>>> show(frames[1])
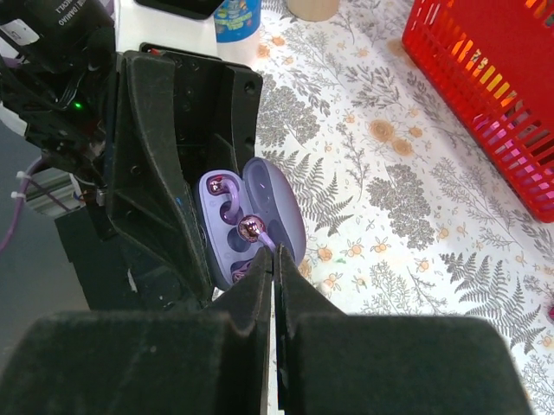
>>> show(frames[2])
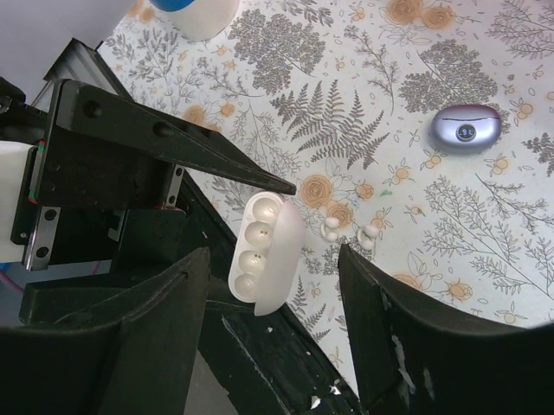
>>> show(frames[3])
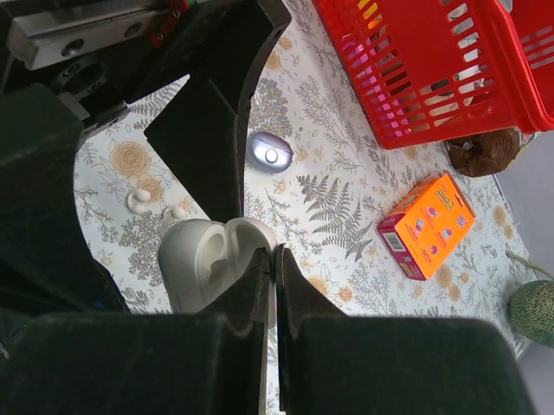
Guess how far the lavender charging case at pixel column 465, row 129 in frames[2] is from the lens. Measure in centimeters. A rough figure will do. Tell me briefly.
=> Roughly 33 cm from the viewpoint.
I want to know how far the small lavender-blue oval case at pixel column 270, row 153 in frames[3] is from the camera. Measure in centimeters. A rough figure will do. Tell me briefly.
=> Around 43 cm.
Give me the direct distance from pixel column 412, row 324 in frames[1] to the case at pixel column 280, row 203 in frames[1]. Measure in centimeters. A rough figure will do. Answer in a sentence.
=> That's roughly 13 cm.
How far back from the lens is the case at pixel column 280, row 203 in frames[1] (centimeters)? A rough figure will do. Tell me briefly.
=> Maybe 17 cm.
